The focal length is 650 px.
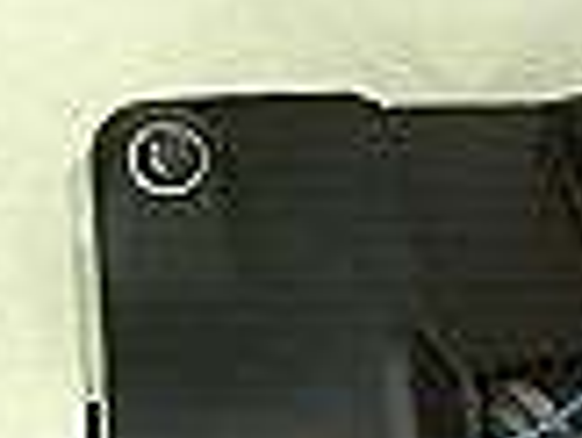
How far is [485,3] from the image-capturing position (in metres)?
0.916

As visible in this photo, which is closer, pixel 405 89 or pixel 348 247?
pixel 348 247

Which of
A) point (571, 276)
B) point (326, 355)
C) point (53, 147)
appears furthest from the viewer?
point (53, 147)

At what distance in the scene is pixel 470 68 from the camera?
34.88 inches

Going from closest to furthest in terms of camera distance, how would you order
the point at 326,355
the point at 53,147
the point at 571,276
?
the point at 326,355 → the point at 571,276 → the point at 53,147

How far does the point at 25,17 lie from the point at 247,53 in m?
0.252

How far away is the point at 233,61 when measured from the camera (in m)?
0.809

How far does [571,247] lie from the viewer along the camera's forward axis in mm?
543

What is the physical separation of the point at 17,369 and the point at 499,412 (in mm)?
505

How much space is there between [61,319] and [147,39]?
1.111ft

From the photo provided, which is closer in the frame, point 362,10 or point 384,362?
point 384,362

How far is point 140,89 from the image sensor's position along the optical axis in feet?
2.527

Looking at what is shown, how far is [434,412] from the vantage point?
16.14 inches

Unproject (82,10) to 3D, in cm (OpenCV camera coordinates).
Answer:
(-23.8, -23.8, 78.1)

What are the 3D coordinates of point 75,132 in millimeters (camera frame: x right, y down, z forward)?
(-238, -94, 744)

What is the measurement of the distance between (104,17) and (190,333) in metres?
0.493

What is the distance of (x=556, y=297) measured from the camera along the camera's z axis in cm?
51.8

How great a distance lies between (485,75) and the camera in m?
0.888

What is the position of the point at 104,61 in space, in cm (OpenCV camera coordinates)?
(-21.2, -17.9, 77.1)

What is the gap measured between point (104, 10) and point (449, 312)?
21.52 inches

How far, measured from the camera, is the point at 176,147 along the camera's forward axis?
465 mm

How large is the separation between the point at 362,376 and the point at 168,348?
0.129m
